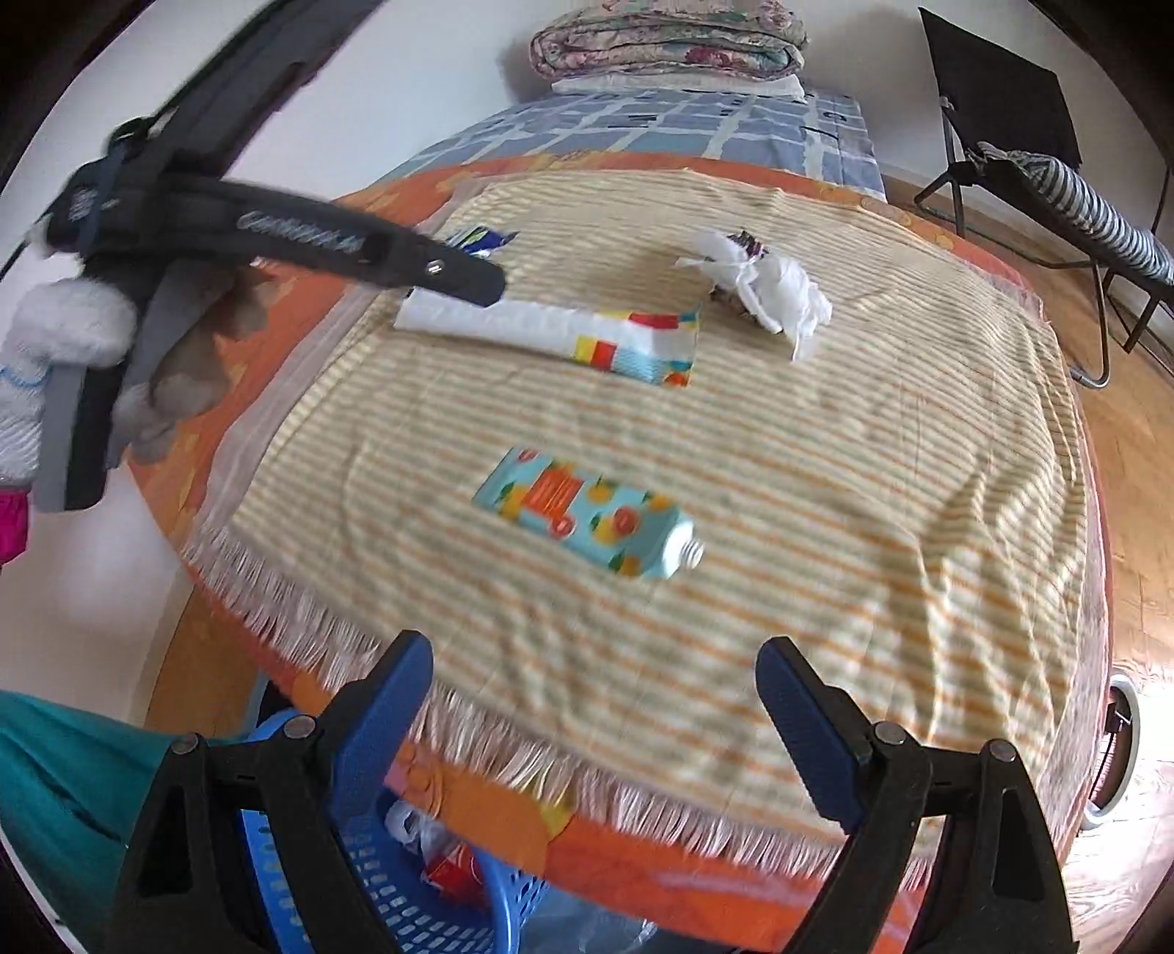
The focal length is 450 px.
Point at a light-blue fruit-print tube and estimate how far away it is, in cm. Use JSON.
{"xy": [587, 514], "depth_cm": 19.7}
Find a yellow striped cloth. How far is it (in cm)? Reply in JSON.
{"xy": [880, 478], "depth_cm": 19.1}
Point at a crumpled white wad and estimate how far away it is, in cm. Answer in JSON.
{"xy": [763, 287], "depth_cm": 21.1}
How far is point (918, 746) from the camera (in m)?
0.060
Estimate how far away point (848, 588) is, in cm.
16.9
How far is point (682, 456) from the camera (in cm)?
21.1
